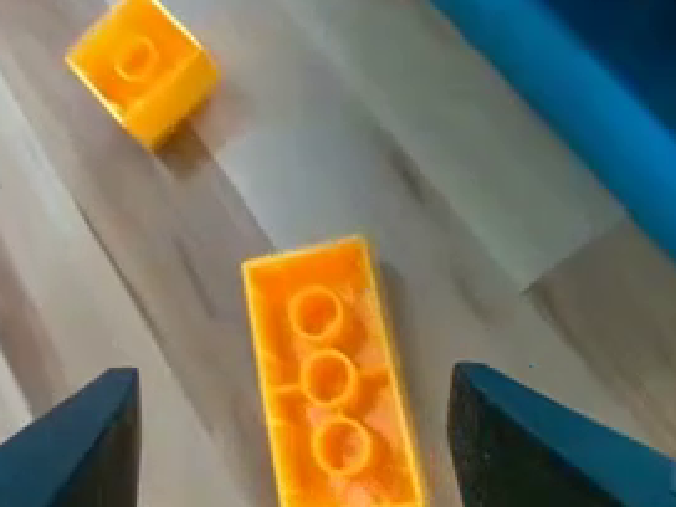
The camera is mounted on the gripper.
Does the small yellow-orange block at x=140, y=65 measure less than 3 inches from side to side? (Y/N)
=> Y.
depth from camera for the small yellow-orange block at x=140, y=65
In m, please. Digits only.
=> 0.241
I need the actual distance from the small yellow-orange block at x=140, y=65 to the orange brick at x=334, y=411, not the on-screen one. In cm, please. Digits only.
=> 11.8
